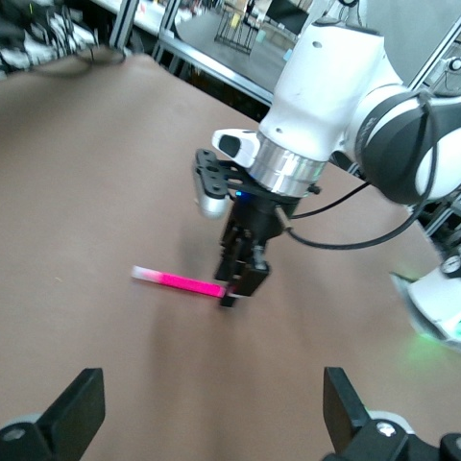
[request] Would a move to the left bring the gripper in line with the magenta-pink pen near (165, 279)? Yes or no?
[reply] yes
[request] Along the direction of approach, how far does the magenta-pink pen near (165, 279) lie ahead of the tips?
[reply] It's 35.1 centimeters.
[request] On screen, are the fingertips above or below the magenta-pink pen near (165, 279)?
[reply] In the image, the fingertips are below the magenta-pink pen near (165, 279).
